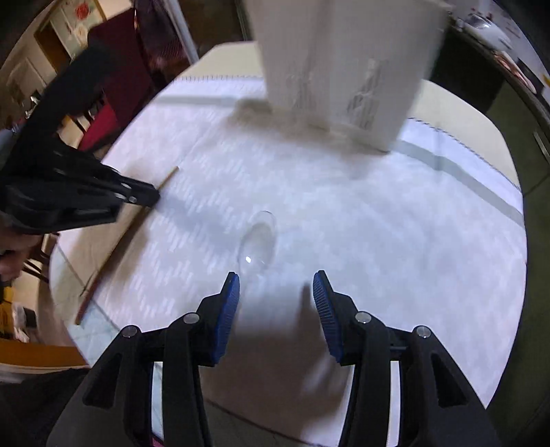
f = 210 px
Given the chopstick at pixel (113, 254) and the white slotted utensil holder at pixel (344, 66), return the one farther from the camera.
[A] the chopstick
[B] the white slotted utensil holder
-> A
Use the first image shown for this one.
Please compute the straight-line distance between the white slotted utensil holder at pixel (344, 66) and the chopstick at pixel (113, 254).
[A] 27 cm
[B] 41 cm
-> A
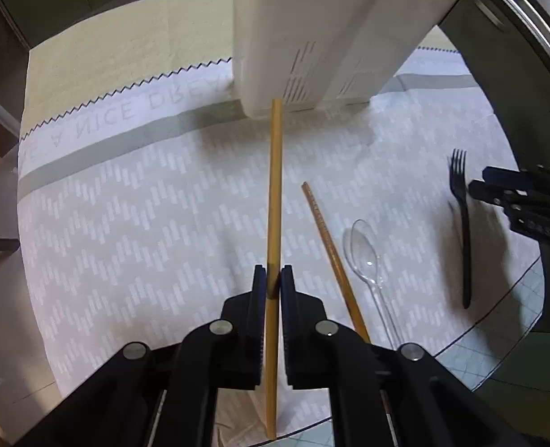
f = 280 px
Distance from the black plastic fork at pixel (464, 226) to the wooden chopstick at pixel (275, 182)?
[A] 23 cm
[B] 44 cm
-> A
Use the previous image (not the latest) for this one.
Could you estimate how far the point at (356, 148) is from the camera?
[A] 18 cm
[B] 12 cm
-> A
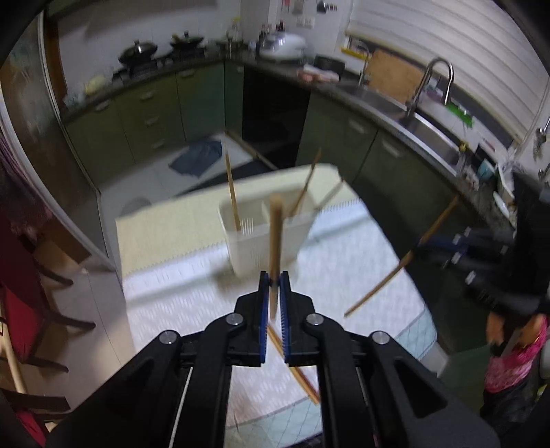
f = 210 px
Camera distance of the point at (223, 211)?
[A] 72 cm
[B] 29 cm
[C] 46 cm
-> B
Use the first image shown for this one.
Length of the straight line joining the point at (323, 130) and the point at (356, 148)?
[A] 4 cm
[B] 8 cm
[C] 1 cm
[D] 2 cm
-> A
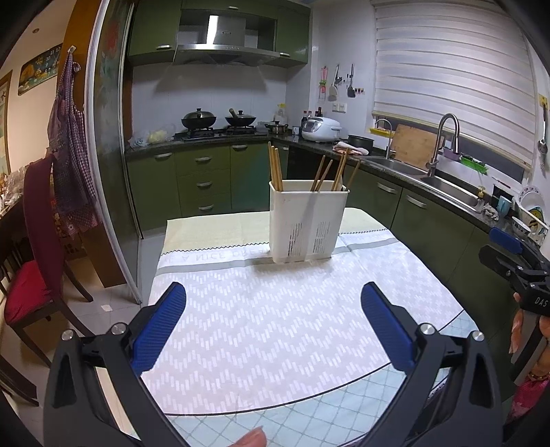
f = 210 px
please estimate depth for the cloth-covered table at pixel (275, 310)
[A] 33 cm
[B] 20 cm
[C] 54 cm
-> A
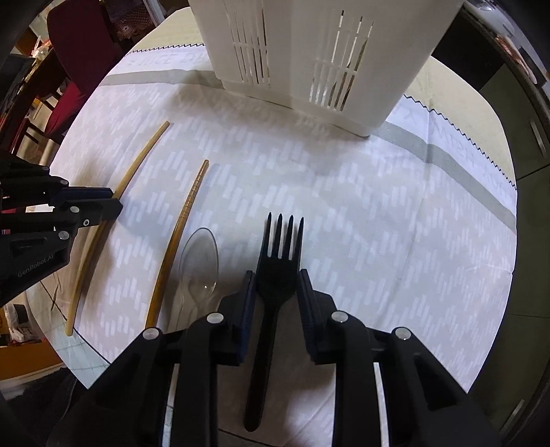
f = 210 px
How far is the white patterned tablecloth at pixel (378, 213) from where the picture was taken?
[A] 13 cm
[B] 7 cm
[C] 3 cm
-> A
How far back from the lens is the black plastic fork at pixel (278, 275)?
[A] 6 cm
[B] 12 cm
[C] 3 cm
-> B
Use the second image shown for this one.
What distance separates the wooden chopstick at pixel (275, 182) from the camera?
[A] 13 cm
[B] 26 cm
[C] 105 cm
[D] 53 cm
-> A
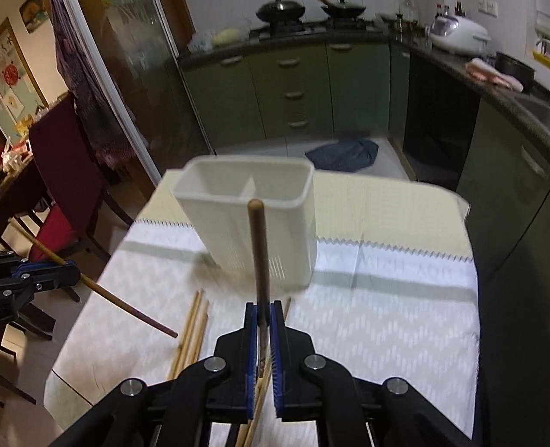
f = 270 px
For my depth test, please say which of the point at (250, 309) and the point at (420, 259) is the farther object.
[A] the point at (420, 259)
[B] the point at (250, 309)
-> A
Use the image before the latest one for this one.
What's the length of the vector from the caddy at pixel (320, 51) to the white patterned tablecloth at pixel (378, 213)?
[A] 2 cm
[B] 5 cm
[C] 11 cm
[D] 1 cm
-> C
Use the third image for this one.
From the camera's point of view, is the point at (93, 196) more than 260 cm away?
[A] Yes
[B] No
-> B
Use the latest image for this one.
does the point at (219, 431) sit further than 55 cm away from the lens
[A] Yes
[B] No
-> B
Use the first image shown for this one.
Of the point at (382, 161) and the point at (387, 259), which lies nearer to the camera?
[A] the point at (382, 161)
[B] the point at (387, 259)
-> B
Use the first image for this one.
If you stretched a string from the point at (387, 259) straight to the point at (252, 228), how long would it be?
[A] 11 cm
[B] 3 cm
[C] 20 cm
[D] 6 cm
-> A
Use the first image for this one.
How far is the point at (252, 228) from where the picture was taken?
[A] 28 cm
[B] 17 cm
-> B
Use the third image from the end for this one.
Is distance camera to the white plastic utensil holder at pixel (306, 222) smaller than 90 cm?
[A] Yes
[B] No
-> A
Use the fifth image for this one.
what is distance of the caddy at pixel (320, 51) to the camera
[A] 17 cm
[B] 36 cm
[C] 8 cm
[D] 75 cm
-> C
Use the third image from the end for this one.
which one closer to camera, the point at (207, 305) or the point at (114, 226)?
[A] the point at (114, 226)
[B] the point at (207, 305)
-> B
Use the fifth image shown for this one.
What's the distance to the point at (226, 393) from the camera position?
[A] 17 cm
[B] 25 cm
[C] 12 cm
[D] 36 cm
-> C
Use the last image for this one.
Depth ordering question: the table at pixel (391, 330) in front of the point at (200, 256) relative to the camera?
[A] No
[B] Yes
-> B
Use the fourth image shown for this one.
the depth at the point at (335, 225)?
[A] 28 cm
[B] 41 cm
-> B
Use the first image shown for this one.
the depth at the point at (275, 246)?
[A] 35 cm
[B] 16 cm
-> B
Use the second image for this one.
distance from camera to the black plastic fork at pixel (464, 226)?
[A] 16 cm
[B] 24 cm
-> B
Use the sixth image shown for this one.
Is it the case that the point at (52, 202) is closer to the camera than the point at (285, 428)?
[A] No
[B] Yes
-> A
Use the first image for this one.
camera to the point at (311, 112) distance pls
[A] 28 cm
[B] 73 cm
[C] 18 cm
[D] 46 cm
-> C
